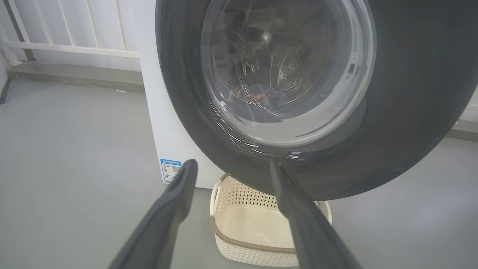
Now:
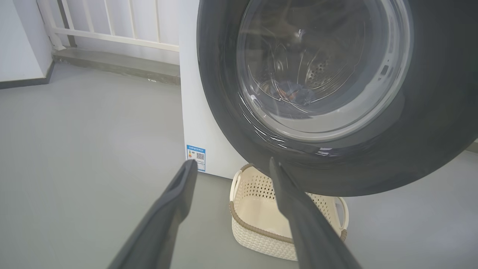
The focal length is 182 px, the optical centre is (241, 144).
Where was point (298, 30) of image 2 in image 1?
[266, 33]
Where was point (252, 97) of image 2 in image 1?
[222, 103]
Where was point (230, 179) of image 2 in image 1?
[209, 191]
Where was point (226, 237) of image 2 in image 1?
[210, 253]
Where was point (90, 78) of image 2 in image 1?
[51, 93]
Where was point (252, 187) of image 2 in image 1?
[234, 195]
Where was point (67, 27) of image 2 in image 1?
[22, 40]
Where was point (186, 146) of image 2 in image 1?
[160, 160]
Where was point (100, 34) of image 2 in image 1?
[59, 45]
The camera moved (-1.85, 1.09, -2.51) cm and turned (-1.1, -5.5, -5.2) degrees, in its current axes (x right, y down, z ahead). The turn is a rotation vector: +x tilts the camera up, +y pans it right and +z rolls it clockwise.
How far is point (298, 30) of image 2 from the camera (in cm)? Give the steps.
Match in image 1: (266, 33)
Lens distortion: small
Corrected for the turn = (266, 33) rotated by (1.1, 5.5, 5.2) degrees = (295, 29)
Parallax in x = 295 − 298 = -3 px, too small to triangulate
Depth by eye ≈ 38.3 cm
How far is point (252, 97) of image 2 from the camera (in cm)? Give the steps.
Match in image 1: (222, 103)
Lens distortion: small
Corrected for the turn = (222, 103) rotated by (1.1, 5.5, 5.2) degrees = (243, 99)
Parallax in x = 243 − 252 = -9 px, too small to triangulate
Depth by eye ≈ 47.7 cm
